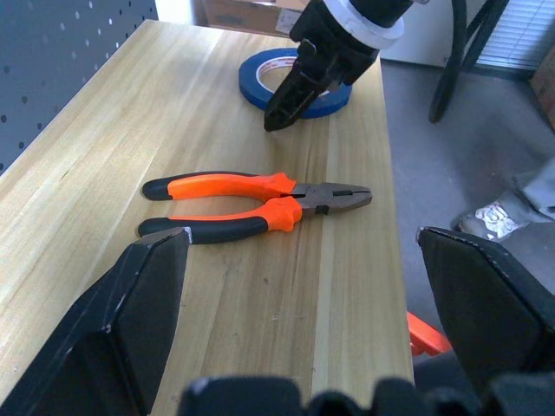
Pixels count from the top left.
Measured from the camera, the point at 319,379 is 0.174 metres away.
Along the camera's viewing axis, the point at 408,351 is 0.186 metres out.
The camera's distance to the point at 256,296 comes out to 0.200 metres.
The point at 194,377 lies at a distance from the point at 364,307 of about 0.101 metres.
The camera's distance to the point at 194,377 comes out to 0.171 metres.
